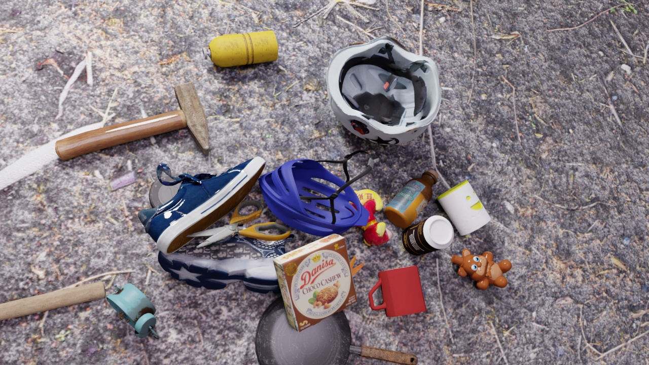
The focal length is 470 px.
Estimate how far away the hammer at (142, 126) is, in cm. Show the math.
Edges: (55, 142), (208, 134)
Physical size across the view ≈ 31.9 cm
Size in the image = sqrt((208 - 55)^2 + (142 - 134)^2) = 153 px
Depth = focal length * physical size / size in the image = 470 * 31.9 / 153 = 98.0 cm
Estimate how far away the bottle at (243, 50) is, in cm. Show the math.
Edges: (209, 52), (278, 46)
Physical size across the view ≈ 15.9 cm
Size in the image = sqrt((278 - 209)^2 + (52 - 46)^2) = 69 px
Depth = focal length * physical size / size in the image = 470 * 15.9 / 69 = 108.3 cm
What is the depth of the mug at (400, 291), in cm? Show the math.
Edges: (368, 298), (421, 288)
Physical size across the view ≈ 11.6 cm
Size in the image = sqrt((421 - 368)^2 + (298 - 288)^2) = 54 px
Depth = focal length * physical size / size in the image = 470 * 11.6 / 54 = 101.0 cm
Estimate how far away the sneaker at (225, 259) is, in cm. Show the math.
Edges: (158, 254), (277, 256)
Physical size across the view ≈ 24.1 cm
Size in the image = sqrt((277 - 158)^2 + (256 - 254)^2) = 119 px
Depth = focal length * physical size / size in the image = 470 * 24.1 / 119 = 95.2 cm
